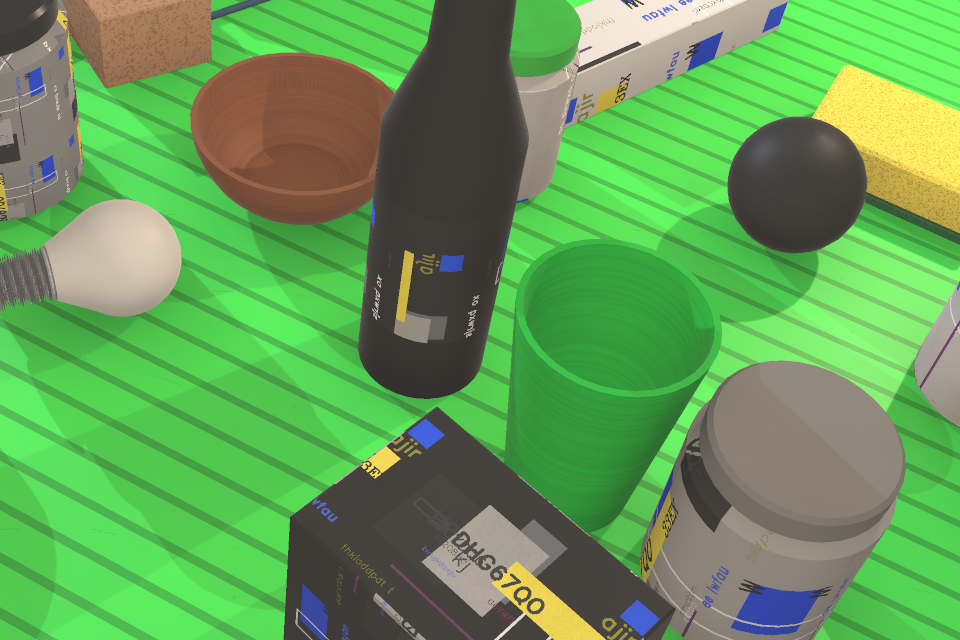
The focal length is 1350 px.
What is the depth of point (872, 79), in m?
0.781
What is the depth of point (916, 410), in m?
0.663
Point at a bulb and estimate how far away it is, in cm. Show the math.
Pixel: (100, 262)
Edge pixels: (91, 207), (91, 309)
Apparent size = 309 − 207 = 102 px
Physical size ≈ 4.6 cm
Depth = focal length × physical size ÷ apparent size = 1350 × 4.6 ÷ 102 = 60.9 cm
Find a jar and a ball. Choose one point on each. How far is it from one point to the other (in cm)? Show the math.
Jar: at (772, 504), depth ≈ 48.3 cm
Ball: at (797, 184), depth ≈ 67.3 cm
Difference across the image ≈ 14.4 cm
Depth difference = 67.3 − 48.3 = 19.0 cm
Total distance = √(difference across the image² + depth difference²) = √(14.4² + 19.0²) = 23.8 cm
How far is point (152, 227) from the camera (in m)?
0.607
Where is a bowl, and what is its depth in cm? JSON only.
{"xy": [291, 135], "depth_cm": 72.2}
